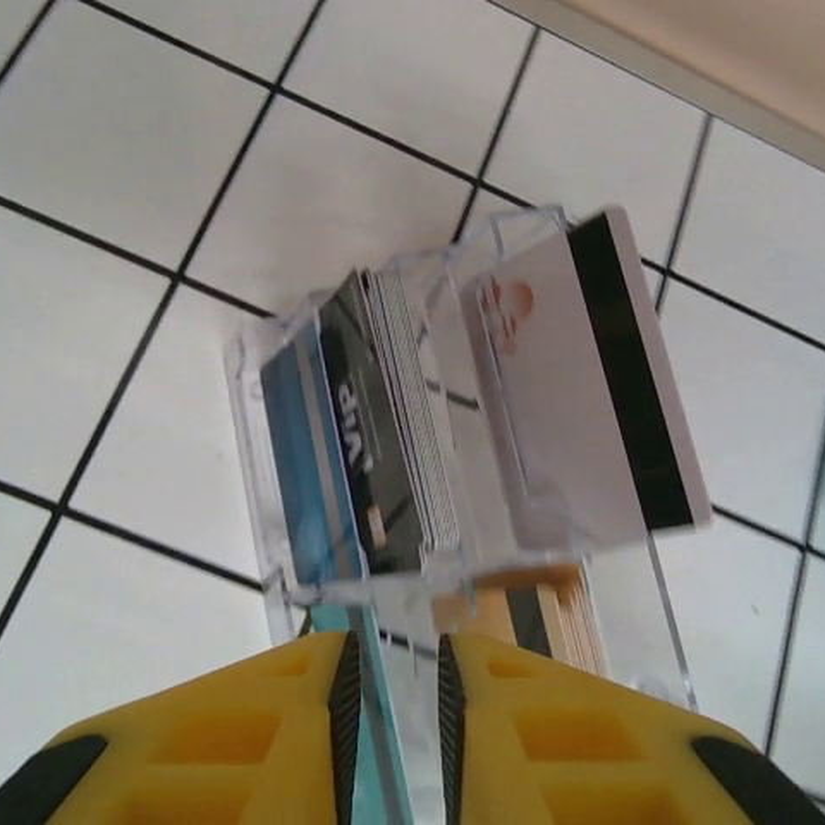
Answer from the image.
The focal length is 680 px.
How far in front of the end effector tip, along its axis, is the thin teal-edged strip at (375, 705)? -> approximately 7.9 centimetres
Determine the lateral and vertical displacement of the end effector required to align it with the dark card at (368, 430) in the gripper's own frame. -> left 0.8 centimetres; down 2.0 centimetres
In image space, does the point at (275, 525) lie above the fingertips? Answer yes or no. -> yes
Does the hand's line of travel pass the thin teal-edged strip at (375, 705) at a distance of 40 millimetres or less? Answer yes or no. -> no
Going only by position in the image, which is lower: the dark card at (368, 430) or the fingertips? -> the fingertips
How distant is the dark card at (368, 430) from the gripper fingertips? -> approximately 11.1 centimetres
